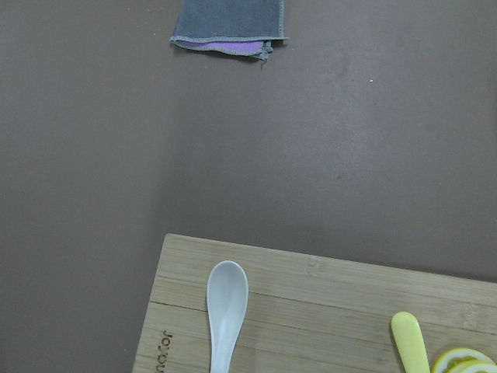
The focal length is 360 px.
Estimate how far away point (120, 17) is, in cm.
46.3
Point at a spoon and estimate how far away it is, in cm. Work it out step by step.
Location: (227, 284)
Opposite edges: (209, 317), (244, 317)
Size in the image = 244 - 209 = 35 px
Real size ~ 3.0 cm
Distance from the camera = focal length * real size / size in the image = 360 * 3.0 / 35 = 30.9 cm
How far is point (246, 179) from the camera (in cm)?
37.5
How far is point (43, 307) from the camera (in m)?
0.344
